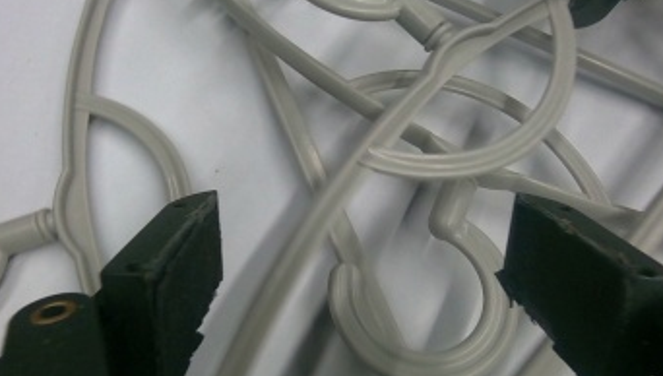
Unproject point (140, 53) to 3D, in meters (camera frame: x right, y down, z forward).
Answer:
(-0.100, -0.070, 0.219)

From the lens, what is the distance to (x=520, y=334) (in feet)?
0.530

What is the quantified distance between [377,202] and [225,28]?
12.9cm

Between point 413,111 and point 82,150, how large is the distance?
0.472 ft

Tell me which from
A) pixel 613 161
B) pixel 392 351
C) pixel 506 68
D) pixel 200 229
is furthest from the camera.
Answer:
pixel 506 68

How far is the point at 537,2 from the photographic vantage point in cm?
18.2

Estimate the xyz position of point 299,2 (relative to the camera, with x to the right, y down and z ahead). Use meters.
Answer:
(-0.019, -0.107, 0.243)

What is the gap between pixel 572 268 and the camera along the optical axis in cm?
7.9

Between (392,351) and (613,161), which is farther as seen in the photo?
(613,161)

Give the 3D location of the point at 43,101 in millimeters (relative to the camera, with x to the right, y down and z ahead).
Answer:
(-139, -42, 201)

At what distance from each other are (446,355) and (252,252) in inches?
3.27

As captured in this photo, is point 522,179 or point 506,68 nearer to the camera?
point 522,179

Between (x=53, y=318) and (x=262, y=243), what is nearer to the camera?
(x=53, y=318)

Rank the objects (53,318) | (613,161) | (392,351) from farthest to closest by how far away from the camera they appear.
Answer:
(613,161) → (392,351) → (53,318)

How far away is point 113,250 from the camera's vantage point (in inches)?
6.59

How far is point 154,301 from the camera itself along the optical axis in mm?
66

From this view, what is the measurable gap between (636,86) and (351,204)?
0.162 metres

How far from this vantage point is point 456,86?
0.194 m

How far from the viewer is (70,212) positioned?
168 millimetres

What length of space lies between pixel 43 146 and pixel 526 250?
202 mm

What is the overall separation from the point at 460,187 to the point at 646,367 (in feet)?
0.320

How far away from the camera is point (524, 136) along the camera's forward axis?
0.551ft

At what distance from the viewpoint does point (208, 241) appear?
0.089 m
